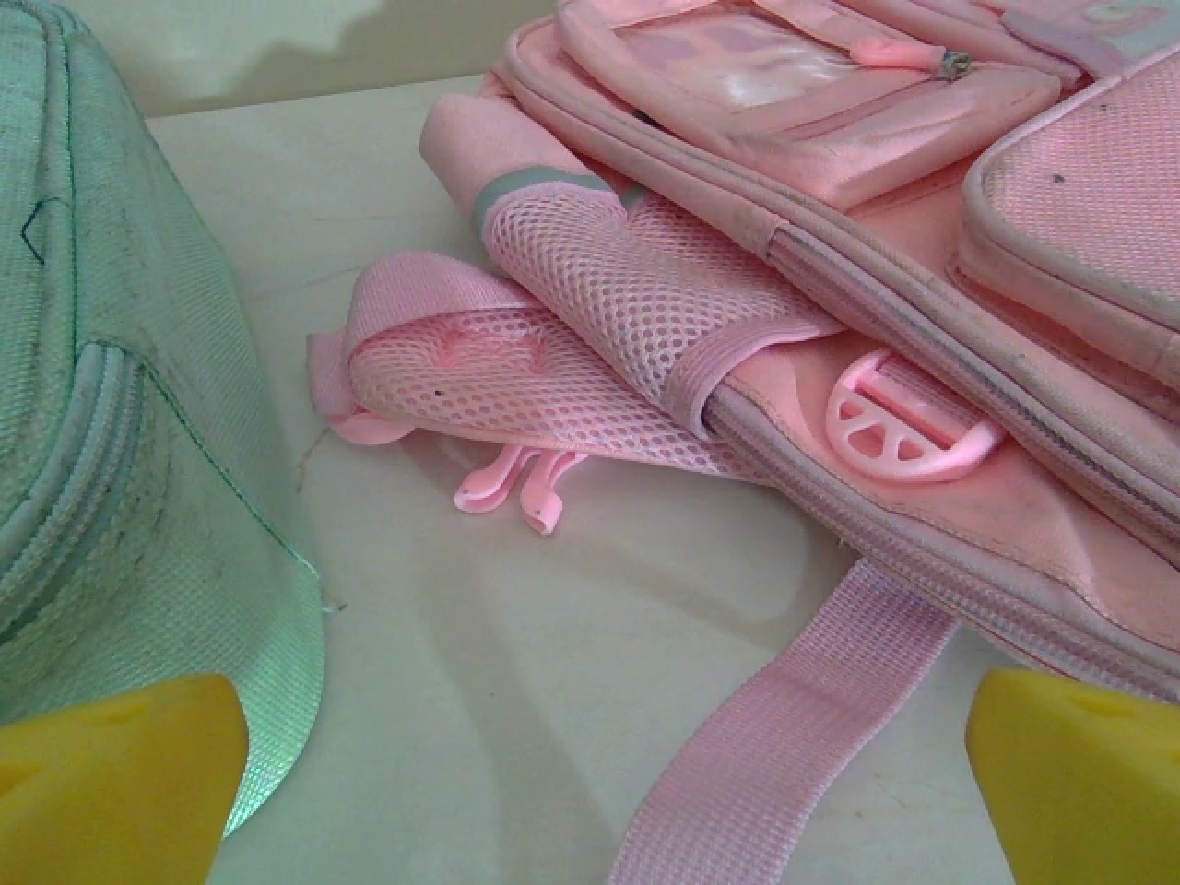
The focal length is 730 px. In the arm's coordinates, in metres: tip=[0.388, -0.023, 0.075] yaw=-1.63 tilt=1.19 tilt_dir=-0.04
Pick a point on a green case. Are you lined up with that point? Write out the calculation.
Green case: at (93, 369)
Going straight down, the gripper lands at: (625, 826)
Offset right in the image ≈ -0.081 m
Offset up in the image ≈ 0.051 m
Image right, in the arm's axes = (cos(yaw), sin(yaw)) = (cos(-1.63), sin(-1.63)) = (-0.059, -0.998)
Image up, in the arm's axes = (-sin(yaw), cos(yaw)) = (0.998, -0.059)
Move = offset right × image right + offset up × image up = -0.081 × (-0.059, -0.998) + 0.051 × (0.998, -0.059) = (0.056, 0.078) m
Goal = tip + move = (0.388, -0.023) + (0.056, 0.078) = (0.444, 0.055) m
Distance to move = √(0.056² + 0.078²) = 0.096 m
Lined up (within 0.02 m)? 0.096 ≥ 0.02, so no
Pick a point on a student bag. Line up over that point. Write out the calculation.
Student bag: at (885, 277)
Going straight down, the gripper lands at: (625, 826)
Offset right in the image ≈ 0.064 m
Offset up in the image ≈ 0.097 m
Image right, in the arm's axes = (cos(yaw), sin(yaw)) = (cos(-1.63), sin(-1.63)) = (-0.059, -0.998)
Image up, in the arm's axes = (-sin(yaw), cos(yaw)) = (0.998, -0.059)
Move = offset right × image right + offset up × image up = 0.064 × (-0.059, -0.998) + 0.097 × (0.998, -0.059) = (0.093, -0.070) m
Goal = tip + move = (0.388, -0.023) + (0.093, -0.070) = (0.481, -0.093) m
Distance to move = √(0.093² + (-0.070)²) = 0.116 m
Lined up to begin with (within 0.02 m)? 0.116 ≥ 0.02, so no
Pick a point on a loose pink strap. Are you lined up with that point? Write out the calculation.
Loose pink strap: at (793, 738)
Going straight down, the gripper lands at: (625, 826)
Offset right in the image ≈ 0.034 m
Offset up in the image ≈ 0.015 m
Image right, in the arm's axes = (cos(yaw), sin(yaw)) = (cos(-1.63), sin(-1.63)) = (-0.059, -0.998)
Image up, in the arm's axes = (-sin(yaw), cos(yaw)) = (0.998, -0.059)
Move = offset right × image right + offset up × image up = 0.034 × (-0.059, -0.998) + 0.015 × (0.998, -0.059) = (0.013, -0.035) m
Goal = tip + move = (0.388, -0.023) + (0.013, -0.035) = (0.401, -0.058) m
Distance to move = √(0.013² + (-0.035)²) = 0.037 m
Lined up (within 0.02 m)? 0.037 ≥ 0.02, so no
